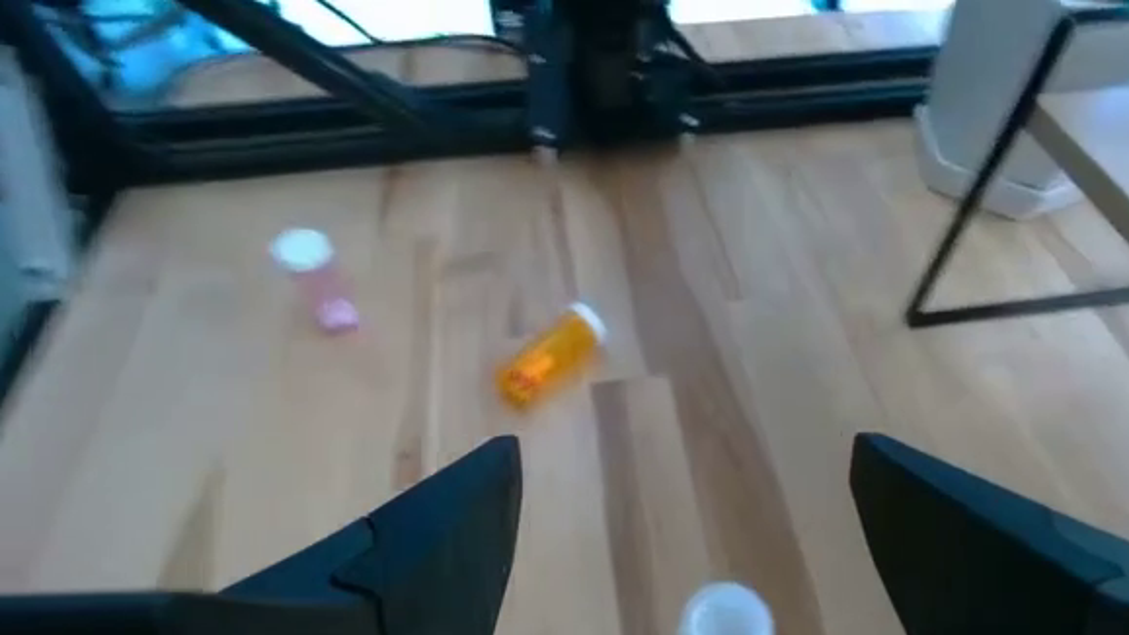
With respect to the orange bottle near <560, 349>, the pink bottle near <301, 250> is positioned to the left in the frame.
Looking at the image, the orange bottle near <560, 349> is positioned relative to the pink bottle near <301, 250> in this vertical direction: down.
